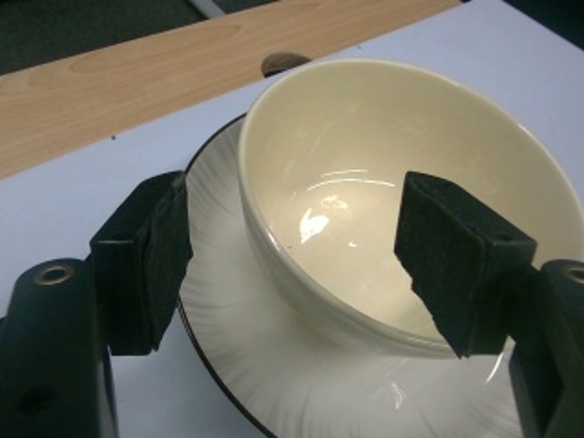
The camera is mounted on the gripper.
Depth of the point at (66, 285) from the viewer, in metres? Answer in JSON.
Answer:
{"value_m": 0.067}
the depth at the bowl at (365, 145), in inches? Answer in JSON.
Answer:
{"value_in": 7.5}
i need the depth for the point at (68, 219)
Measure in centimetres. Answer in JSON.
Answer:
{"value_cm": 17.7}
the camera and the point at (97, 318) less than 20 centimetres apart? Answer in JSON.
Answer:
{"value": true}
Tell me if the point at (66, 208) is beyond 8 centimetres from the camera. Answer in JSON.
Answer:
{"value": true}
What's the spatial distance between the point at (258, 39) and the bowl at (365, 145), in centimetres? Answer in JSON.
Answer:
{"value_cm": 18.3}
